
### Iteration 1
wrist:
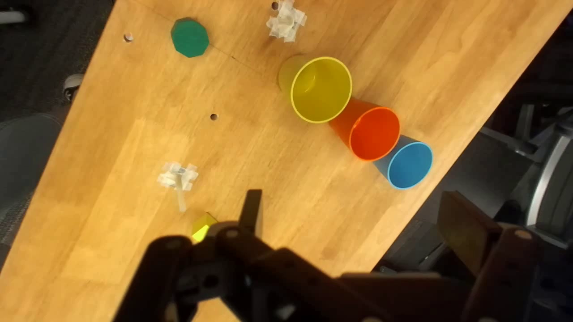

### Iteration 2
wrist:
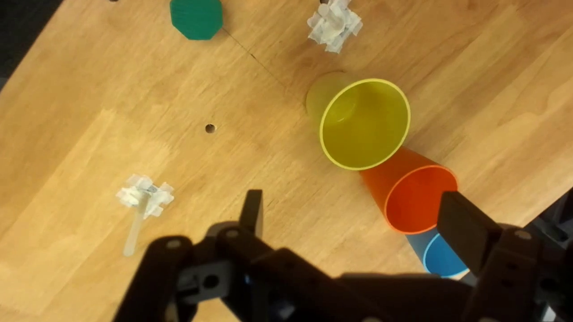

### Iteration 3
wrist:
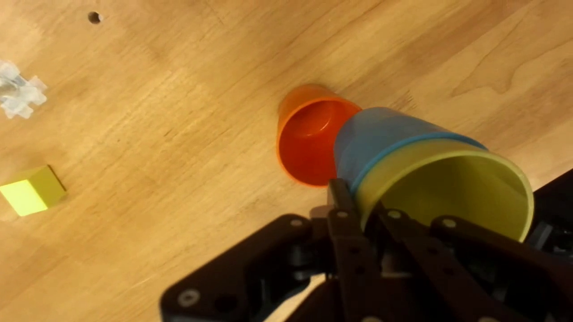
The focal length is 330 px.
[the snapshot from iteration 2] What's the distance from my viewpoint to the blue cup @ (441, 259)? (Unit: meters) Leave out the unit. 0.385
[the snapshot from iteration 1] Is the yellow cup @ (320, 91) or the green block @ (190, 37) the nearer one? green block
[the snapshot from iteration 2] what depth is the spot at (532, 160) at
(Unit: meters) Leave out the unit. 0.433
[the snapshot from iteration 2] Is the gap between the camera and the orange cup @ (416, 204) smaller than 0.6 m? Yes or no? yes
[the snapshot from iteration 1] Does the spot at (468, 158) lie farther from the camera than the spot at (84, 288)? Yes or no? yes
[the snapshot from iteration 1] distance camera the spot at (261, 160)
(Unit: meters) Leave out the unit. 0.491
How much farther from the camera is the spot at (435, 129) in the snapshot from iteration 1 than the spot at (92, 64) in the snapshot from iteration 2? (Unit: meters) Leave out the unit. 0.298
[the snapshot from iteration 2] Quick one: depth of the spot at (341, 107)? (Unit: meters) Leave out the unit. 0.338
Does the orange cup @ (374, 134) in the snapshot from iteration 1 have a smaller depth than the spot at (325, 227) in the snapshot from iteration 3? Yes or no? no
